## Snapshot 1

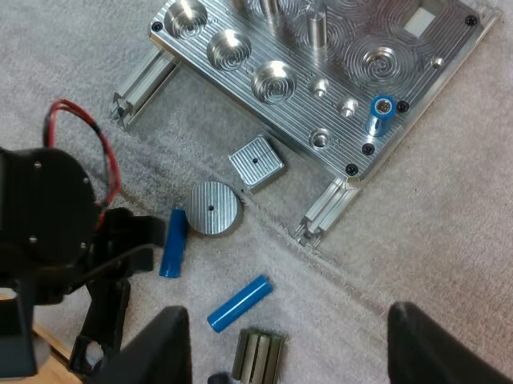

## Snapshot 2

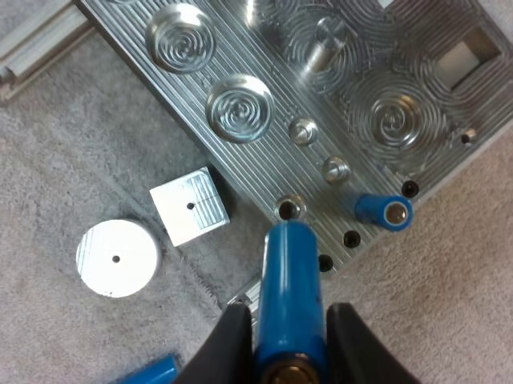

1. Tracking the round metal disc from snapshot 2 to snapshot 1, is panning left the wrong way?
yes
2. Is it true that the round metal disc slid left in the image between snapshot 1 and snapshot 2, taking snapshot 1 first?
yes
